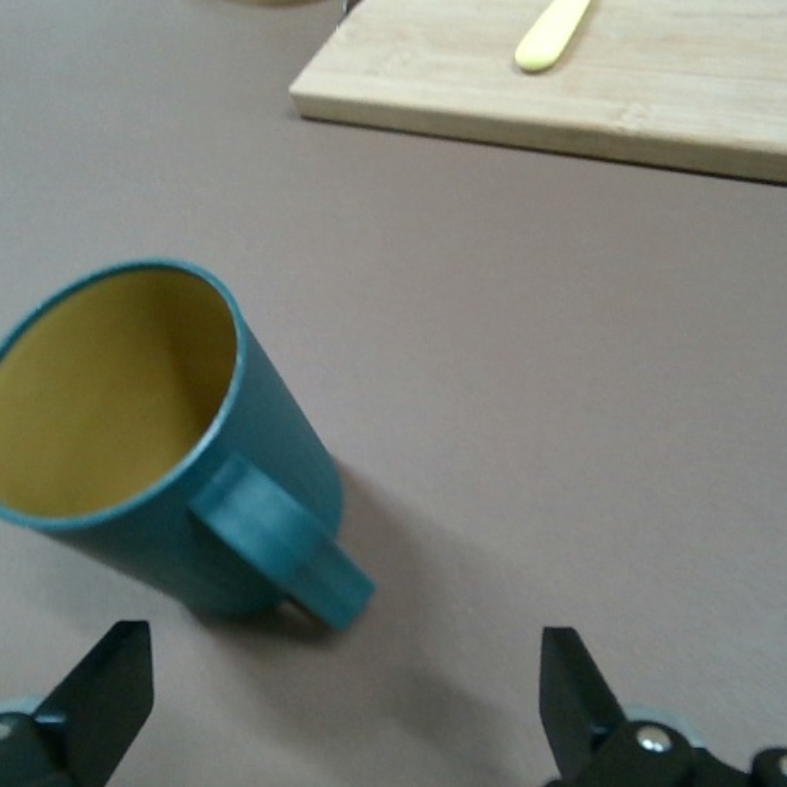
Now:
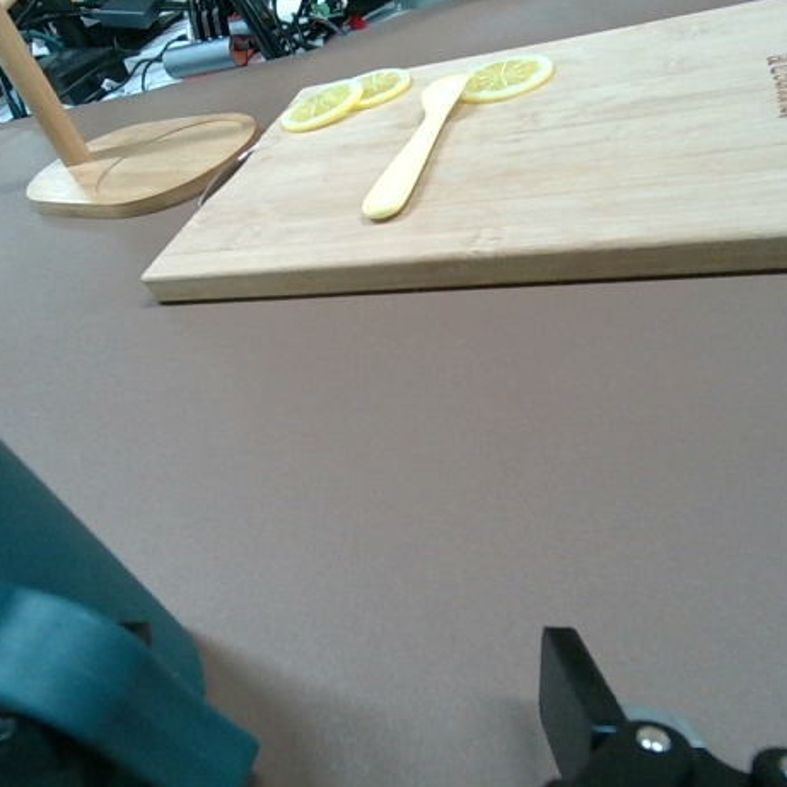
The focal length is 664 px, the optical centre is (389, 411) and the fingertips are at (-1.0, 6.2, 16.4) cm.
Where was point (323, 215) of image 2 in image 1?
[473, 53]
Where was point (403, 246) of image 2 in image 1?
[550, 107]
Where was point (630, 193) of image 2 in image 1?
out of view
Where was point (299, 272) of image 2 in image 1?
[445, 115]
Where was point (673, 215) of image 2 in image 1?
out of view
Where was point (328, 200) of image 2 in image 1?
[479, 35]
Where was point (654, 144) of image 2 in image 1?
out of view
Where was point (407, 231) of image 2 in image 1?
[555, 89]
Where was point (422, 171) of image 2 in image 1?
[581, 19]
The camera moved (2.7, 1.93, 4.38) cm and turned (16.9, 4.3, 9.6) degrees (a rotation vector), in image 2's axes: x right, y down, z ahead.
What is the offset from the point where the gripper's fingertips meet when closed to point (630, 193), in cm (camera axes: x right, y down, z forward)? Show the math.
Match in image 1: out of view, so can't triangulate
Depth by eye ≈ 27.6 cm
Right of the camera = (x - centre x) * depth / focal length = (630 - 389) * 27.6 / 664 = 10.0 cm
Down from the camera = (y - centre y) * depth / focal length = (193 - 411) * 27.6 / 664 = -9.1 cm
Offset = (right, down, depth) - fingertips = (10.0, -9.1, 27.6) - (-1.0, 6.2, 16.4) = (11.0, -15.3, 11.2) cm
Would closing now pinch that exact spot? no
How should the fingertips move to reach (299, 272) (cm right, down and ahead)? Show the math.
Match in image 1: (445, 115)
Lens distortion: small
Corrected for the turn = (445, 115) rotated by (-16.9, -4.3, -9.6) degrees = (362, 327)
Disparity in x = 362 - 299 = 63 px
Pixels from centre = 362 - 389 = -27 px
Depth = (focal length * move right - pixels from centre * move ahead) / disparity = (664 * 2.7 - (-27) * 4.38) / 63 = (1792.8 - (-118.26)) / 63 = 1911.06 / 63 = 30.3 cm
Right of the camera = (x - centre x) * depth / focal length = (299 - 389) * 30.3 / 664 = -4.1 cm
Down from the camera = (y - centre y) * depth / focal length = (272 - 411) * 30.3 / 664 = -6.3 cm
Offset = (right, down, depth) - fingertips = (-4.1, -6.3, 30.3) - (-1.0, 6.2, 16.4) = (-3.1, -12.5, 13.9) cm
Would closing now pinch that exact spot? no
